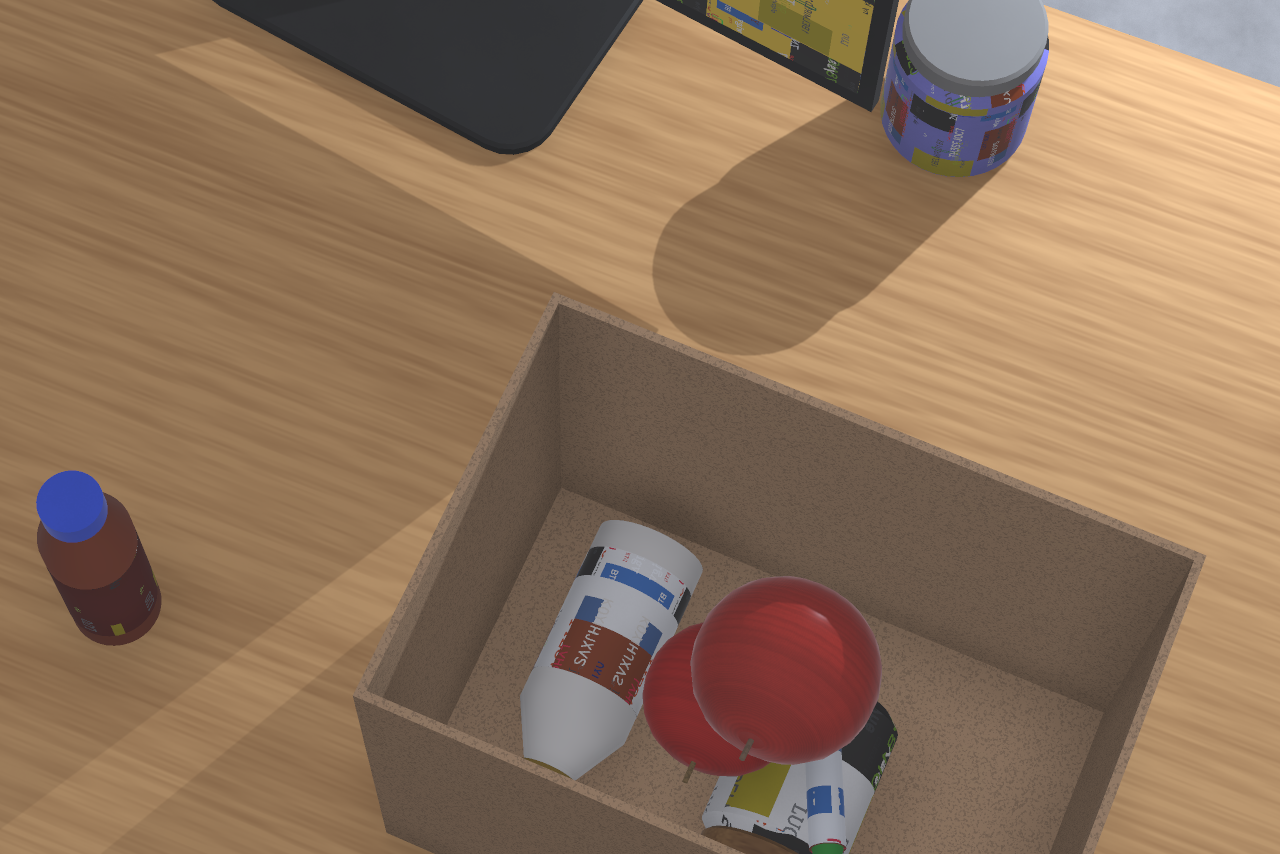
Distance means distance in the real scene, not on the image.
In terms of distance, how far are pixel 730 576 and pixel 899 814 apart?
14.5 cm

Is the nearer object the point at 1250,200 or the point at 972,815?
the point at 972,815

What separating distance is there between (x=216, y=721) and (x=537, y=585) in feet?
0.56

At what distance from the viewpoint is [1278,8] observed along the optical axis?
254.6 centimetres

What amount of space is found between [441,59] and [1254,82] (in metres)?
0.44

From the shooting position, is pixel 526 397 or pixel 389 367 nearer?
pixel 526 397

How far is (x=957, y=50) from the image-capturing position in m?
1.40

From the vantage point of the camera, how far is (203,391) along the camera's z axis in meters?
1.43

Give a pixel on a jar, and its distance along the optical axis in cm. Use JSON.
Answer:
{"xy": [963, 82], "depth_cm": 139.7}

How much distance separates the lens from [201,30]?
1.51 meters

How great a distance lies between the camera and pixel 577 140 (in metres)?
1.49

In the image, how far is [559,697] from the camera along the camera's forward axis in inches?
51.58

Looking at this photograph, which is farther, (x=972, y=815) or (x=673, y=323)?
(x=673, y=323)

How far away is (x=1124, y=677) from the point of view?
1.32 metres

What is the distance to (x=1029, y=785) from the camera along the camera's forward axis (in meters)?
1.35

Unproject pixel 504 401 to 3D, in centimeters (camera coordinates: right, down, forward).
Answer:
(-5.8, -1.1, 119.1)

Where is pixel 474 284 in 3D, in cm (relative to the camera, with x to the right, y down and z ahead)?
(-8.6, -7.4, 145.6)

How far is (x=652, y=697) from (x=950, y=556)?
0.15m
